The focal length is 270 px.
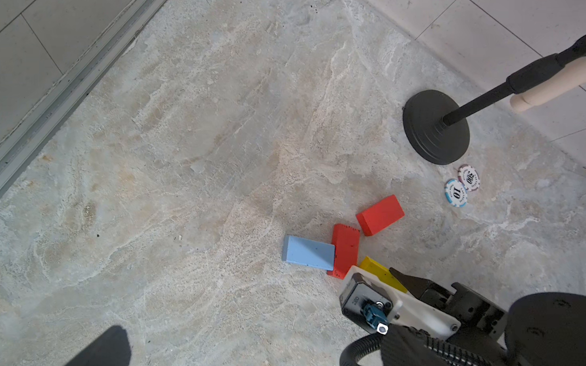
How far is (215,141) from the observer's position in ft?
1.016

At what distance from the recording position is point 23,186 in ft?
0.744

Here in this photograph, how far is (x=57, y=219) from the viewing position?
23.1 cm

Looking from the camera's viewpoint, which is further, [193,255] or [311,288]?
[311,288]

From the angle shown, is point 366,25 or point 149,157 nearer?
point 149,157

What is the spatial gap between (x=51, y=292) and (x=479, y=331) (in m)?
0.384

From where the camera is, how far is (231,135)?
319 millimetres

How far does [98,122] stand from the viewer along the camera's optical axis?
265 millimetres

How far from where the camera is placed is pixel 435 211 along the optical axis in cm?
40.7

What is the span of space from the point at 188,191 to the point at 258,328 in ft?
0.518

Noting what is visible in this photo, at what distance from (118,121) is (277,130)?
0.188 metres

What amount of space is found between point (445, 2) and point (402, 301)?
435 millimetres

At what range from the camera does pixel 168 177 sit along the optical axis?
280 mm

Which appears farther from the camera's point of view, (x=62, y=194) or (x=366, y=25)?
(x=366, y=25)

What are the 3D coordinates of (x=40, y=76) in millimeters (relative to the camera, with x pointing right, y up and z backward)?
(-285, 113, -262)

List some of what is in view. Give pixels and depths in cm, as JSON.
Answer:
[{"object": "aluminium rail", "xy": [52, 106], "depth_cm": 26.9}, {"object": "blue block", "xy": [306, 251], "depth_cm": 30.7}, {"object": "marble-patterned tabletop", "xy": [174, 139], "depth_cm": 29.2}, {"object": "microphone stand", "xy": [434, 127], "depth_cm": 42.6}]

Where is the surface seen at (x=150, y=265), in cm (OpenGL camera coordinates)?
(-14.7, -7.9, -25.4)

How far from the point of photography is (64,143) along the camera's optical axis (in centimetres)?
24.8
